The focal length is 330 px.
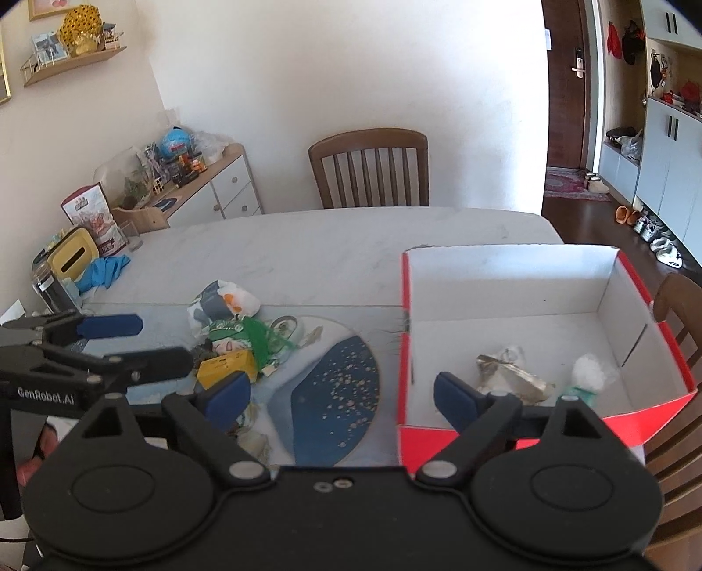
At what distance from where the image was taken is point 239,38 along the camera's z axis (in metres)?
0.952

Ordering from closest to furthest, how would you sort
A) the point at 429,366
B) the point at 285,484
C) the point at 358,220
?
the point at 285,484, the point at 429,366, the point at 358,220

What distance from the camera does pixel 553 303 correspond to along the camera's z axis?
0.366 metres

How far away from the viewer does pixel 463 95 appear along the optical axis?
100.7cm

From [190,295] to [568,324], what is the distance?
0.627 metres

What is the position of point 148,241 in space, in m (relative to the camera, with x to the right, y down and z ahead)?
(-0.571, -0.169, 0.820)

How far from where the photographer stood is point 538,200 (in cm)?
122.6

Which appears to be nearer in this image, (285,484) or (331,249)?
(285,484)

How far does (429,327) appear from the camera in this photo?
1.341 feet

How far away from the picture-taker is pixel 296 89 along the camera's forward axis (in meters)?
1.098

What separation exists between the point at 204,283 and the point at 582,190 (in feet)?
9.453

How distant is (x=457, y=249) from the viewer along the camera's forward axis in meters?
0.344

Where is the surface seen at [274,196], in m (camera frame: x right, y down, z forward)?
(-0.327, -0.485, 1.452)

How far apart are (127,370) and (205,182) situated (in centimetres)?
109.9

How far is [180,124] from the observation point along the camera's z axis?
1.238 meters

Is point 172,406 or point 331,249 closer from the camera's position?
point 172,406

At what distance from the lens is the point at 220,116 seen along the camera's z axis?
3.952 feet

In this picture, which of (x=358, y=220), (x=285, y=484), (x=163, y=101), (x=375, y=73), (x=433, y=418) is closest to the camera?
(x=285, y=484)

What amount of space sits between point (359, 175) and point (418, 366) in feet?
3.500

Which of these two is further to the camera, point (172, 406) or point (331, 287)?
point (331, 287)

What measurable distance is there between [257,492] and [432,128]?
4.393ft

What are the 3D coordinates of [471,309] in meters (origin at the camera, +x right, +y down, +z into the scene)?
(0.162, 0.012, 0.396)

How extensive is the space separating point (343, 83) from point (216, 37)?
59.6cm
